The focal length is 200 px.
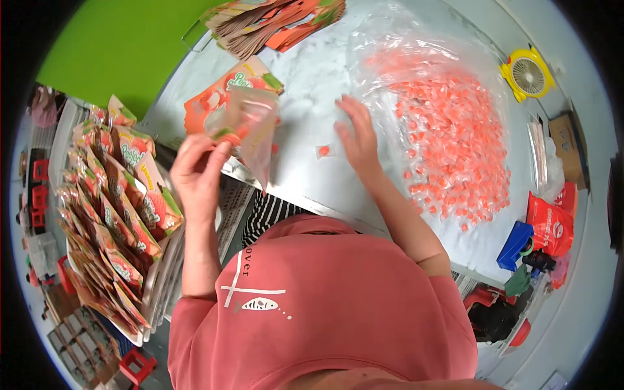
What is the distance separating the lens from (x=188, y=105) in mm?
399

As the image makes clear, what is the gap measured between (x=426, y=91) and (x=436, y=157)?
6.77 inches

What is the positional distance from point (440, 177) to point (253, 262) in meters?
0.483

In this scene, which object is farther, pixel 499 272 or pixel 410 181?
pixel 499 272

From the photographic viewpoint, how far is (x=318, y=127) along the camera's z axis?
450 millimetres

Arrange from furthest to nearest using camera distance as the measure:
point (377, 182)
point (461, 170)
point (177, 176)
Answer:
point (461, 170) → point (377, 182) → point (177, 176)

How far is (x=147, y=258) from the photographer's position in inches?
12.09

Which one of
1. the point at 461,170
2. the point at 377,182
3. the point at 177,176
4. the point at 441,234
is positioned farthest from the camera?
the point at 441,234

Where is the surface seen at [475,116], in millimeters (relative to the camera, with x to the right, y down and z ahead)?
(412, -226, 360)

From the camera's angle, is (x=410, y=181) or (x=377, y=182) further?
(x=410, y=181)

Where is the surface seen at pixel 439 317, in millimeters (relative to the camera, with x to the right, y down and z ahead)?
(143, 134, 174)

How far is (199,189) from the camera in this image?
223 millimetres

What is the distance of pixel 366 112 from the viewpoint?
0.335m

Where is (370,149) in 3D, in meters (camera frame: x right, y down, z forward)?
(0.091, -0.092, 0.328)

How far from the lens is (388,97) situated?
45.3 cm

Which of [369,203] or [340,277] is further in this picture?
[369,203]

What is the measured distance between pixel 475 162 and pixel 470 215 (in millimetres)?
178

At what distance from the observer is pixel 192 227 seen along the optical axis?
247 mm

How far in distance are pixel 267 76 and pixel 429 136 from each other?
1.423 ft

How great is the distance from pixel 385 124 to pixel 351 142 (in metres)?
0.199

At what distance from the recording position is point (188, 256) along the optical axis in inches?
10.75

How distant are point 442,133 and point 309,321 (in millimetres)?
515

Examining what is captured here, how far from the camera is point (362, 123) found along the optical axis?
325 millimetres
